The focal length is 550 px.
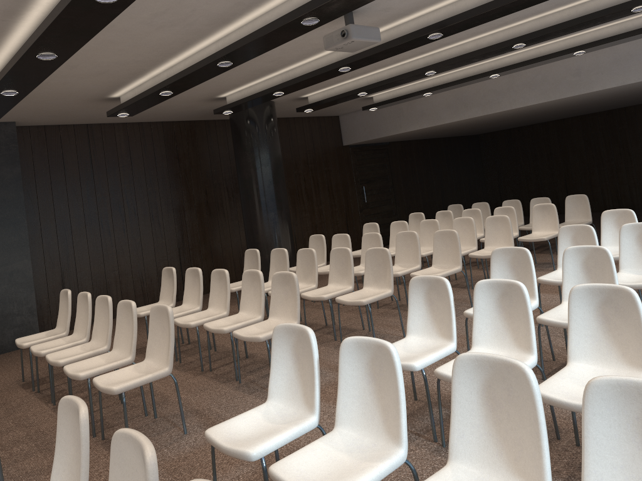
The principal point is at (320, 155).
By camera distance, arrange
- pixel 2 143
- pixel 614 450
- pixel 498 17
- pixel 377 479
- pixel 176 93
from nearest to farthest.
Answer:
1. pixel 614 450
2. pixel 377 479
3. pixel 498 17
4. pixel 176 93
5. pixel 2 143

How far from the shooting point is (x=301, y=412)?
114 inches

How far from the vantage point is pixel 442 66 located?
7048 millimetres

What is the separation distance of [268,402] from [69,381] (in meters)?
2.34

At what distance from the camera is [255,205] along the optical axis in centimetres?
889

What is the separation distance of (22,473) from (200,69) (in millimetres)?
3518

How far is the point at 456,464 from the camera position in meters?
2.15

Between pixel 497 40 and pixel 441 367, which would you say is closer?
pixel 441 367

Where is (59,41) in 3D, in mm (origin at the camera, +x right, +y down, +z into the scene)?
(-1870, -821, 3927)

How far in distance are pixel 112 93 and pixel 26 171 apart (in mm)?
2444

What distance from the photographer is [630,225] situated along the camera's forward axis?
5.02 m

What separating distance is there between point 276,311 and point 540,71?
6199 millimetres

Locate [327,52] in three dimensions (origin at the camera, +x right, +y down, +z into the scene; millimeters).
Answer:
(76, -1201, 6371)

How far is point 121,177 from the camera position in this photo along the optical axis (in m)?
9.13

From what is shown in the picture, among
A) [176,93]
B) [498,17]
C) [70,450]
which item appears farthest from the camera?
[176,93]

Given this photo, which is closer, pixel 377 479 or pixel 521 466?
pixel 521 466

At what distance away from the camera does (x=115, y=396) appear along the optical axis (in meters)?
5.01

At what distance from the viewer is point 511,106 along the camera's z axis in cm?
935

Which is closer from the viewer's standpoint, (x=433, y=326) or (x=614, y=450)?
(x=614, y=450)

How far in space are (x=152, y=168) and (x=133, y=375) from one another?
5.85 meters

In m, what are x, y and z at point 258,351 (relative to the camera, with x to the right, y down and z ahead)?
(-0.66, 2.06, 5.77)

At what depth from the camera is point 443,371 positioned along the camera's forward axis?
10.4ft

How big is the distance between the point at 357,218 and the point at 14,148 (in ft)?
23.5
